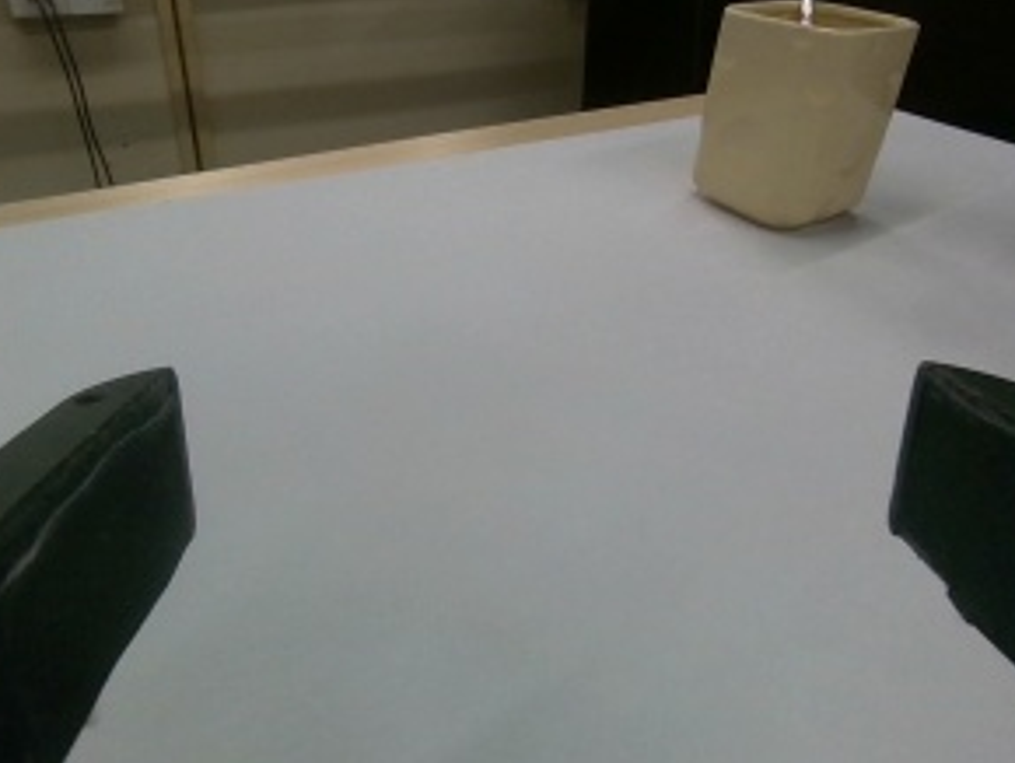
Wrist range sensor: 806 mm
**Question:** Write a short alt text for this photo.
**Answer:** Open gripper jaws over a mostly bare, pale tabletop with a beige container towards the back.

**Question:** How wide does the cup located at (803, 113) measure in m? Digits only.
**Answer:** 0.097

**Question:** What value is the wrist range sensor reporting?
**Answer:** The wrist range sensor reads 806 mm.

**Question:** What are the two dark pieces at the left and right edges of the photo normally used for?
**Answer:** gripping and picking up objects

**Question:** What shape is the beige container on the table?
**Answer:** It is squarish with rounded corners and narrows a little towards the bottom.

**Question:** Report the depth value at the cup located at (803, 113). I need it in m. Digits only.
**Answer:** 0.390

